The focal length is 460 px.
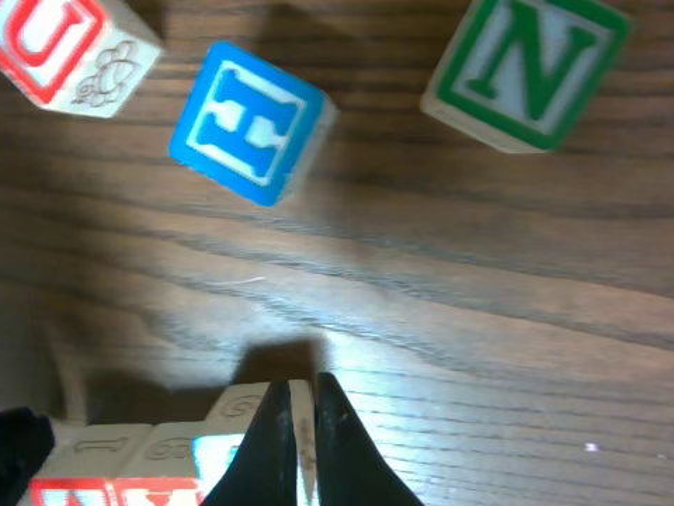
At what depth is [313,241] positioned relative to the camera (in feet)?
0.46

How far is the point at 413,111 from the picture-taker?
131 mm

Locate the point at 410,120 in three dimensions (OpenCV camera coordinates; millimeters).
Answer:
(21, -38, 132)

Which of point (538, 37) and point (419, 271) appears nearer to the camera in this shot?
point (538, 37)

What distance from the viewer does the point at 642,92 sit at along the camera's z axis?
12.6 centimetres

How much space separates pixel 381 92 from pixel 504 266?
0.202 ft

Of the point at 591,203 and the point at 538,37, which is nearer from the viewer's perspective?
the point at 538,37

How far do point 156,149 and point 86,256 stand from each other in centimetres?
4.6

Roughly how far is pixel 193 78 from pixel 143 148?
0.03 meters

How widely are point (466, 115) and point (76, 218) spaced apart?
0.417 feet

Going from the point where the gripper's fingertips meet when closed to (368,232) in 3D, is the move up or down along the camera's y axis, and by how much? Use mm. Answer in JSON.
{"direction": "up", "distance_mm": 41}

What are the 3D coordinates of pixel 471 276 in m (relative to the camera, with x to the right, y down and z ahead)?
(0.039, 0.007, 0.139)

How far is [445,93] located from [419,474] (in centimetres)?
12.0

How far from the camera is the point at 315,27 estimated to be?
12.9cm

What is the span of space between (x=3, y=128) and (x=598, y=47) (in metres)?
0.17

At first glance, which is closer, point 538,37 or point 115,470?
point 538,37

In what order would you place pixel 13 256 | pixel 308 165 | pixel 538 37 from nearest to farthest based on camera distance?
pixel 538 37 < pixel 308 165 < pixel 13 256

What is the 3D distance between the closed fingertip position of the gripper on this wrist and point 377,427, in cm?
6.6

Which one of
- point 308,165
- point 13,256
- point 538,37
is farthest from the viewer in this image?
point 13,256

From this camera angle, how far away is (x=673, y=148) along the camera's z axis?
5.03 inches

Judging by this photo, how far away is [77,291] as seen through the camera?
153mm

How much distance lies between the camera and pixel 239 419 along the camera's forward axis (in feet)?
0.43

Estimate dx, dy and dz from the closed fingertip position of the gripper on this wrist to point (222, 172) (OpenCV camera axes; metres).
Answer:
(-0.018, -0.054, 0.014)

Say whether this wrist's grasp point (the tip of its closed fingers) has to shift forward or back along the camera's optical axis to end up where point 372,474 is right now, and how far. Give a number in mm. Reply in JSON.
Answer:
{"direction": "back", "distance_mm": 34}

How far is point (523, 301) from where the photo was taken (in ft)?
0.46

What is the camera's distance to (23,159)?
145 mm

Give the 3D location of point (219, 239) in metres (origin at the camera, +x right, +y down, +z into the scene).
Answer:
(-0.038, -0.004, 0.144)
